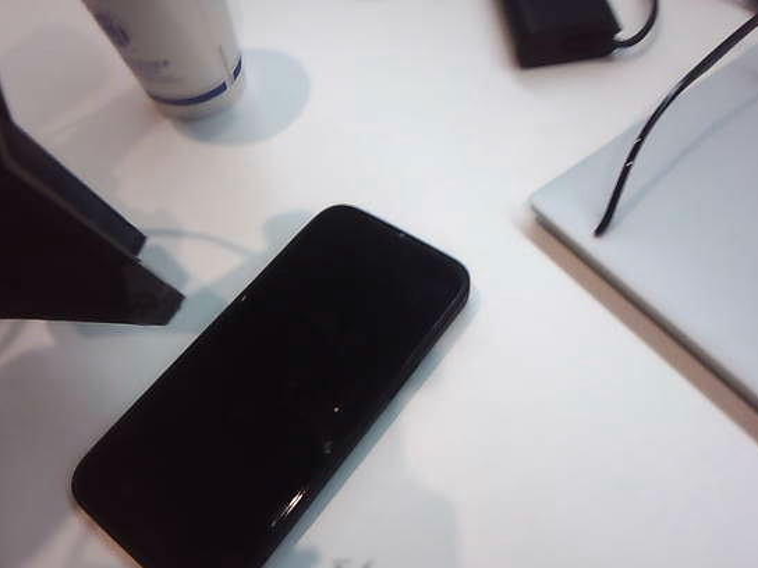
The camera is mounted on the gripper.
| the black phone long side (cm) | 16.3 |
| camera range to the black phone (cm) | 23.5 |
